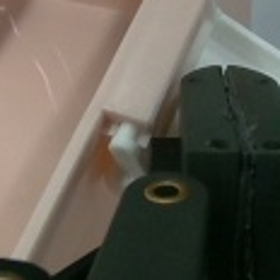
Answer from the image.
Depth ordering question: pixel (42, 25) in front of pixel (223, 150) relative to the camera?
No
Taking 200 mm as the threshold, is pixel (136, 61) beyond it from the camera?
No
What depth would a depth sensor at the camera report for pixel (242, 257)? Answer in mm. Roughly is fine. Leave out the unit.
85
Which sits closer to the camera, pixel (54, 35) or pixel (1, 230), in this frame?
pixel (1, 230)
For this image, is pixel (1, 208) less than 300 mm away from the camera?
Yes
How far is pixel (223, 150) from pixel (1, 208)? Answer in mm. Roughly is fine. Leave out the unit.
166
